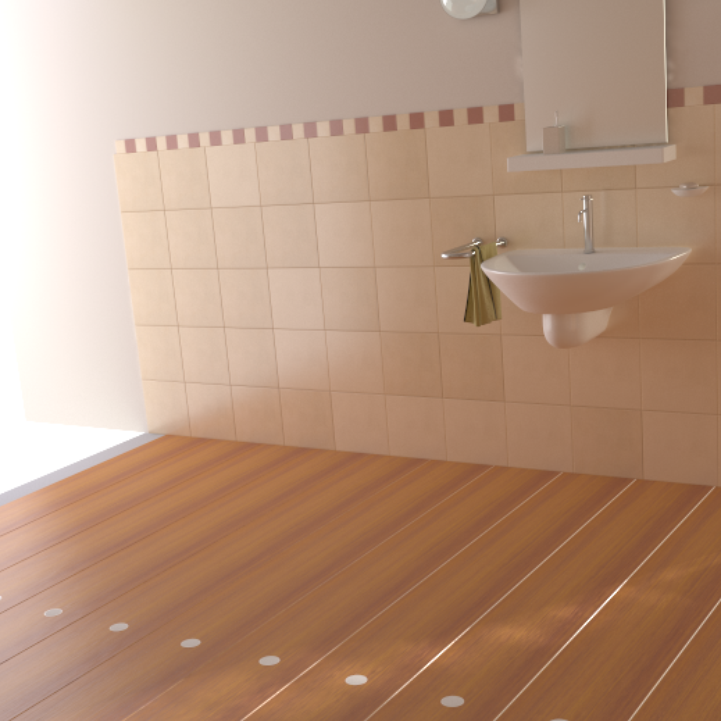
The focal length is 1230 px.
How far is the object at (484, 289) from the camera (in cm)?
454.1
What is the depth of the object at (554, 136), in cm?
434.6
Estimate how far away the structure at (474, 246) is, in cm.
454.8
